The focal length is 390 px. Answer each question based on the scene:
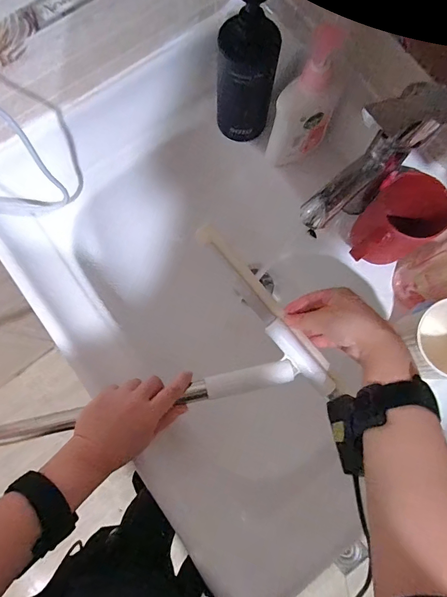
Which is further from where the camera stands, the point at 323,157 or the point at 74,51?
the point at 323,157

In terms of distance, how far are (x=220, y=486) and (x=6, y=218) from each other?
417 mm

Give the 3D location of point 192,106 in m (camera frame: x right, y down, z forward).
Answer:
(-0.043, -0.266, 0.534)

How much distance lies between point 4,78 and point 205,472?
1.603 feet

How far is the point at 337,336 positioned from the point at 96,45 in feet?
1.403

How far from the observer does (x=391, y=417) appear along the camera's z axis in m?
0.302

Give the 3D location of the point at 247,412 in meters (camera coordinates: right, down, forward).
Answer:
(0.030, 0.142, 0.480)

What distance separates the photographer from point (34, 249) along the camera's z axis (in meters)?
0.481

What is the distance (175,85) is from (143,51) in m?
0.054

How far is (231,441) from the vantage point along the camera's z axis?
1.533 feet

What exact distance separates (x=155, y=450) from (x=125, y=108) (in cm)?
43.1

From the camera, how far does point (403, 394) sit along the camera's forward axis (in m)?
0.314

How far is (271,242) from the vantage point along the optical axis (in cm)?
61.4

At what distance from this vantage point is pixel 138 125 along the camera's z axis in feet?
1.710

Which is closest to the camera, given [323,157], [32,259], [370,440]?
[370,440]

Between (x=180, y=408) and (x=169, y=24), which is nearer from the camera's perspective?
(x=180, y=408)

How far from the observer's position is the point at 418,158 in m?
0.458

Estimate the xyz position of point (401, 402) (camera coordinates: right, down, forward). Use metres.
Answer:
(0.144, 0.084, 0.312)

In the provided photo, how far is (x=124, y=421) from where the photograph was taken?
1.268 feet

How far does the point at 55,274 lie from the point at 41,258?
0.095 ft

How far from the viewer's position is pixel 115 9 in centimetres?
42.6

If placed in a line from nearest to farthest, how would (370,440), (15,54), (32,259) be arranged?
(370,440) < (15,54) < (32,259)
